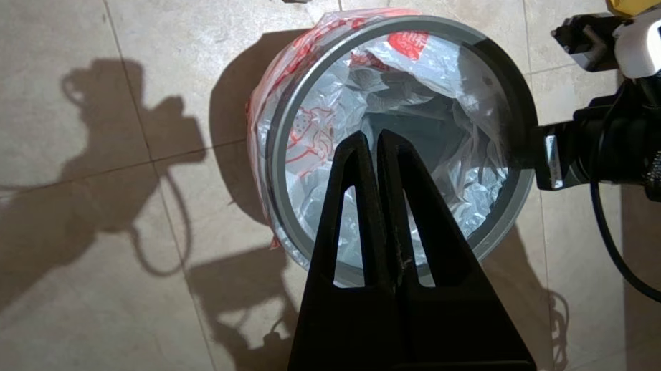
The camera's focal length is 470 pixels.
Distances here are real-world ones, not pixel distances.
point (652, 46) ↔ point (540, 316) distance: 789 mm.
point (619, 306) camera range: 961 mm.
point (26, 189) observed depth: 631 mm.
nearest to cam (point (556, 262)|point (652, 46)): Point (652, 46).
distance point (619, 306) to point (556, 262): 205 mm.
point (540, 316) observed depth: 916 mm.
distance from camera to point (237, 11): 637 mm.
